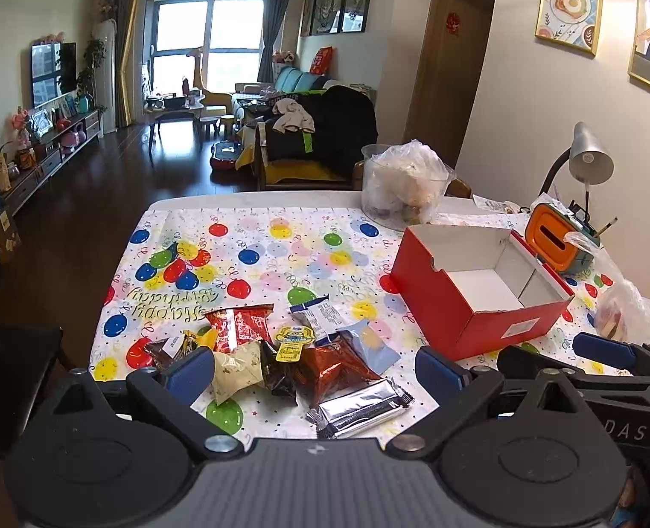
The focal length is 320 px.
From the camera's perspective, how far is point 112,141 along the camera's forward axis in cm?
321.9

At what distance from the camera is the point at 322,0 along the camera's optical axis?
2.715 meters

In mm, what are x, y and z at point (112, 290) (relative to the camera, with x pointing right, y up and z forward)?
(-350, -41, 442)

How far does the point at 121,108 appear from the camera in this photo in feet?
11.528

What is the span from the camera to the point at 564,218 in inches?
25.22

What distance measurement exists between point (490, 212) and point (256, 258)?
75.6cm

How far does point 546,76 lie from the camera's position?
0.857 metres

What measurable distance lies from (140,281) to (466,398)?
52.5cm

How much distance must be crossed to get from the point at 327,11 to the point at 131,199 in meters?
2.740

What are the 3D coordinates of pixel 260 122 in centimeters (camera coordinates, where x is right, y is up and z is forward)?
(-42.2, 94.3, 195.4)

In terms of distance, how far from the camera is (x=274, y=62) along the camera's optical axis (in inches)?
159.26

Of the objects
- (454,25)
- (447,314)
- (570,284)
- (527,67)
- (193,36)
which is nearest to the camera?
(447,314)

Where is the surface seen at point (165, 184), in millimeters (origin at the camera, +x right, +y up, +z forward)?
(-1305, 660, 2345)

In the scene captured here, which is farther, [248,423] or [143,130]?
[143,130]

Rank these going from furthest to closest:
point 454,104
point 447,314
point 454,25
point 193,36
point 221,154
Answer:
point 193,36
point 221,154
point 454,104
point 454,25
point 447,314

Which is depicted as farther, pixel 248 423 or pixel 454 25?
pixel 454 25

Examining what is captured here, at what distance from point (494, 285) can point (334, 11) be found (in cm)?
324.3

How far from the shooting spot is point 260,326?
402 mm

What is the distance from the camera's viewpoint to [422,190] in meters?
0.658

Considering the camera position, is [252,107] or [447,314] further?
[252,107]

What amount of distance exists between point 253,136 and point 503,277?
2.041m

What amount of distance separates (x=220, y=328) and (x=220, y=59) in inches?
193.07

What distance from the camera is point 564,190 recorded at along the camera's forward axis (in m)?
0.881
